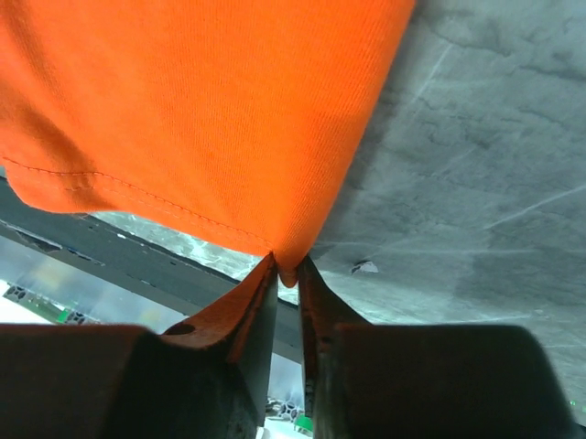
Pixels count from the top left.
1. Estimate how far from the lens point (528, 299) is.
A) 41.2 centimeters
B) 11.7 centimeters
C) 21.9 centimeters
B
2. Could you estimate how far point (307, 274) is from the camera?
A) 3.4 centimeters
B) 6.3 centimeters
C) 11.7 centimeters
C
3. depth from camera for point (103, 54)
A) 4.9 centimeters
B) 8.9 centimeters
B
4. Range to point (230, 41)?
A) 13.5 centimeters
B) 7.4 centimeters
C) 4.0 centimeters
B
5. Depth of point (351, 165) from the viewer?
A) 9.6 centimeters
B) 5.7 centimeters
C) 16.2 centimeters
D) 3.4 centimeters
A
